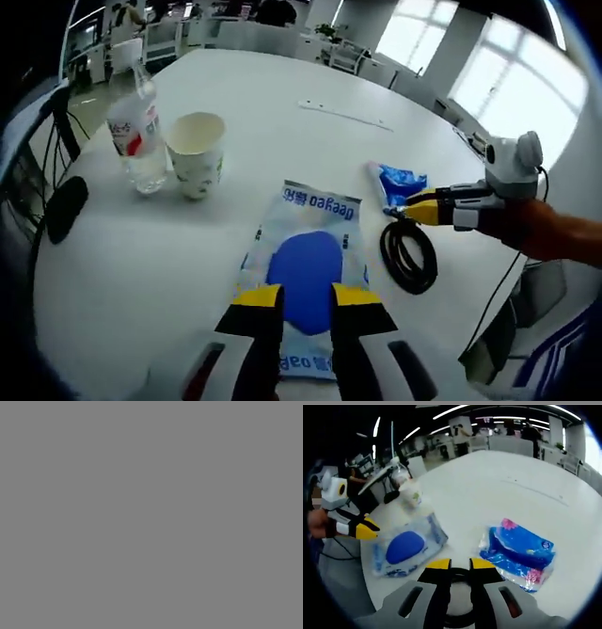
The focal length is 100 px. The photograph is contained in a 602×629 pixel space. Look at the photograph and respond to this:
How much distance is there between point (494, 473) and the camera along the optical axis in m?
0.38

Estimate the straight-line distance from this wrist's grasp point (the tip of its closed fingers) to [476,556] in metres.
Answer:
0.04

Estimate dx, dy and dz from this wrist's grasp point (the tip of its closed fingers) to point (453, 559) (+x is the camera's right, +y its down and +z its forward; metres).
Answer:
(-0.018, 0.025, 0.036)

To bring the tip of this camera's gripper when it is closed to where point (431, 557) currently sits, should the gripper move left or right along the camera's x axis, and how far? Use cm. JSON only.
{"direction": "left", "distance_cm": 6.0}

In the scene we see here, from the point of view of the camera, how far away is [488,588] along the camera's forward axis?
0.167 ft

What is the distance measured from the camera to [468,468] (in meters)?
0.47

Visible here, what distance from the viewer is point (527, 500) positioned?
22.8 cm

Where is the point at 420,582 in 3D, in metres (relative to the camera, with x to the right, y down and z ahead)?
(-0.026, 0.050, 0.056)

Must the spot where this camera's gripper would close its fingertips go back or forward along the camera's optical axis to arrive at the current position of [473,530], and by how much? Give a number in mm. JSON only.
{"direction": "forward", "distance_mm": 73}

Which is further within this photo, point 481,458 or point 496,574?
point 481,458

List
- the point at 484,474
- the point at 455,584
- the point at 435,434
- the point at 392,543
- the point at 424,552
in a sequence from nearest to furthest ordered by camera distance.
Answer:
1. the point at 455,584
2. the point at 424,552
3. the point at 392,543
4. the point at 484,474
5. the point at 435,434

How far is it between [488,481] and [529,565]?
0.995ft

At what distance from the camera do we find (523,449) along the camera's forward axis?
0.59 metres

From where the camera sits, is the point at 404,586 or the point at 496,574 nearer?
the point at 404,586

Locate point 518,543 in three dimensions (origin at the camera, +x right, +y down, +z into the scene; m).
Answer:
(0.110, 0.053, 0.147)

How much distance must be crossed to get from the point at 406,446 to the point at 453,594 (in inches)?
211.30

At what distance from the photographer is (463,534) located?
0.20 m

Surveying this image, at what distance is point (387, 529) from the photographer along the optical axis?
0.857ft

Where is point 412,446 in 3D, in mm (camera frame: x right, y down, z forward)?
(-2093, -3217, 3517)

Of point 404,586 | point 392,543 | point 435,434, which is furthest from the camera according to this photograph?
point 435,434

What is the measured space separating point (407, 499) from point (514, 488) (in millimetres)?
339

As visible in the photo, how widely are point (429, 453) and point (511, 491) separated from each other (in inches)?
181.67

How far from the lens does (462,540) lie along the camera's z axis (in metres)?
0.19

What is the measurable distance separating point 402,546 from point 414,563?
58mm

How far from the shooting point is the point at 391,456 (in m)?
0.35

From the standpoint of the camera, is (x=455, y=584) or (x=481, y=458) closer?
(x=455, y=584)

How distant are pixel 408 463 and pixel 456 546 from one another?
61.6cm
